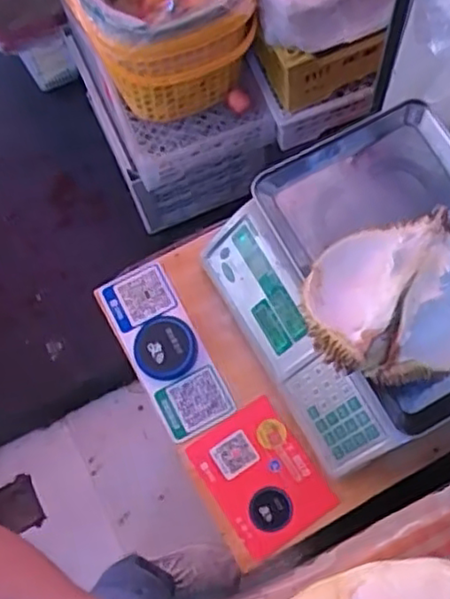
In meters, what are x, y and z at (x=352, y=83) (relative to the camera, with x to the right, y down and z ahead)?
(0.234, -0.395, 1.218)

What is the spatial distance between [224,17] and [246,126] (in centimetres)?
24.2

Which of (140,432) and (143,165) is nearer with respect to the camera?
(143,165)

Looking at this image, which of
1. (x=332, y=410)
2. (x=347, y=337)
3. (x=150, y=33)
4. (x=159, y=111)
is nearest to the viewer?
(x=347, y=337)

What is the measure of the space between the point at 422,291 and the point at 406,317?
3.4 centimetres

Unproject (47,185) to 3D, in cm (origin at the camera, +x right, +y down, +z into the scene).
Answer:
(-41.5, -26.7, 161.4)

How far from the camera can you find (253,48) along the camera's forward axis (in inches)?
46.21

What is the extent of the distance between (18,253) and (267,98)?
0.649 metres

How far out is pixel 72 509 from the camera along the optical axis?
147.4 centimetres

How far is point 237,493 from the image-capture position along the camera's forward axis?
788 mm

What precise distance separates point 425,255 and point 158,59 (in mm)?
629

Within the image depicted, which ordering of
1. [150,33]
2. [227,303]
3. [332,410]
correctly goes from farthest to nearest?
[150,33] → [227,303] → [332,410]

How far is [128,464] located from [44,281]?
1.448 feet

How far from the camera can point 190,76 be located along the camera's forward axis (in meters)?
1.153

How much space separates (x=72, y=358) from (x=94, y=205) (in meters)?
0.386

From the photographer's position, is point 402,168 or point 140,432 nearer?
point 402,168

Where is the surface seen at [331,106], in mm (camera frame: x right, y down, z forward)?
(201, -360, 1244)

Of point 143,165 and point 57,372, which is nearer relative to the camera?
point 143,165

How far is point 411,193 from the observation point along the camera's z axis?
0.773 meters

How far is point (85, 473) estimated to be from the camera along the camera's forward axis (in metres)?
1.492

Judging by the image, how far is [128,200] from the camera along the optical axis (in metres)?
1.656

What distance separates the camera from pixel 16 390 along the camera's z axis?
1.494m

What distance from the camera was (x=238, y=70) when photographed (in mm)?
1201
